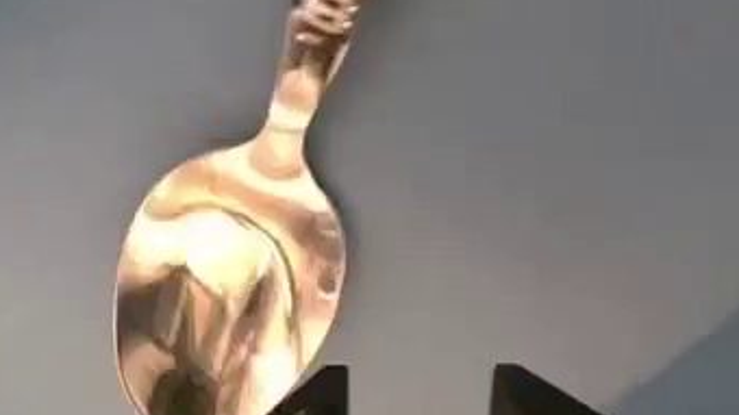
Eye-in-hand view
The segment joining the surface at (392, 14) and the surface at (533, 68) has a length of 0.025 m.
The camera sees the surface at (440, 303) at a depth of 0.143 m.
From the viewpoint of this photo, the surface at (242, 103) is 0.131 m away.
